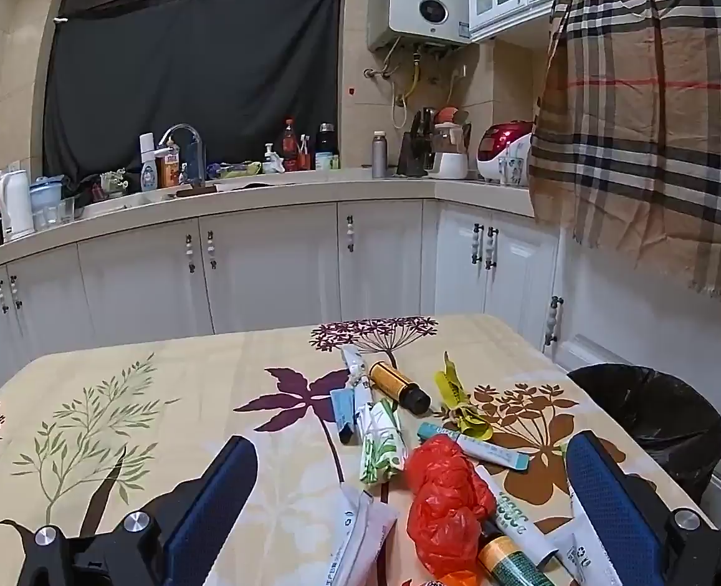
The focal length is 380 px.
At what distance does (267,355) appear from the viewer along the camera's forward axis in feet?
1.461

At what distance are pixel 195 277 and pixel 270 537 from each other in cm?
104.2

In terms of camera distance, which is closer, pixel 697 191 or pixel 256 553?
pixel 256 553

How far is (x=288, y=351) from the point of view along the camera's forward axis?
45.0cm

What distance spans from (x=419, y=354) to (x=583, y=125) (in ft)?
1.741

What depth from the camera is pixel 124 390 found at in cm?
37.1

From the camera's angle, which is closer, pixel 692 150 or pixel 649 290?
pixel 692 150

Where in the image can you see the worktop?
(93, 476)

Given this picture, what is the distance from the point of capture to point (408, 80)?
1.588m

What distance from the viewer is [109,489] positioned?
227mm

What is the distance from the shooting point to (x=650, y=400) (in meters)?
0.464

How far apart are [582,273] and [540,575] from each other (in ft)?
2.239

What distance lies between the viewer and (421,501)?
0.182 meters

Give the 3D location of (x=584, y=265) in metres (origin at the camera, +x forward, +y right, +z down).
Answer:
(0.679, 0.450, -0.066)

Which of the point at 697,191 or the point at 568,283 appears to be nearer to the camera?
the point at 697,191

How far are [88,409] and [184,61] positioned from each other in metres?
1.667

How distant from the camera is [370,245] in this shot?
1.253m

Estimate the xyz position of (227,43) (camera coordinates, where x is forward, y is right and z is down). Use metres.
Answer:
(1.411, -0.646, -1.150)
